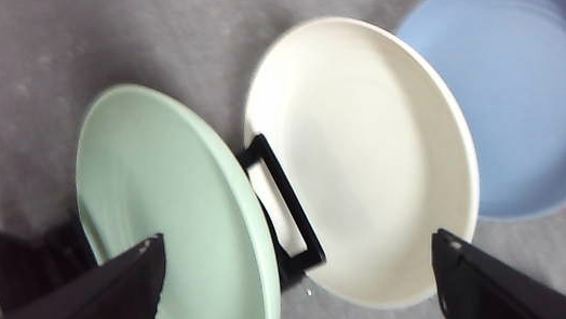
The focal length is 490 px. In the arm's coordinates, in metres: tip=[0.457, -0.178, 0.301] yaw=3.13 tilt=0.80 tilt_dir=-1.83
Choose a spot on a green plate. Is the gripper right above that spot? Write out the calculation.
Green plate: at (178, 239)
Going straight down, the gripper lands at: (233, 308)
Gap right in the picture ≈ -0.033 m
Gap up in the picture ≈ 0.043 m
Picture right, in the arm's axes = (cos(yaw), sin(yaw)) = (cos(3.13), sin(3.13)) = (-1.000, 0.012)
Picture up, in the arm's axes = (-sin(yaw), cos(yaw)) = (-0.012, -1.000)
Move = gap right × picture right + gap up × picture up = -0.033 × (-1.000, 0.012) + 0.043 × (-0.012, -1.000) = (0.032, -0.043) m
New position = tip + move = (0.457, -0.178) + (0.032, -0.043) = (0.489, -0.221) m
Distance to move = √(0.032² + (-0.043)²) = 0.054 m
Lined up (within 0.02 m)? 0.054 ≥ 0.02, so no
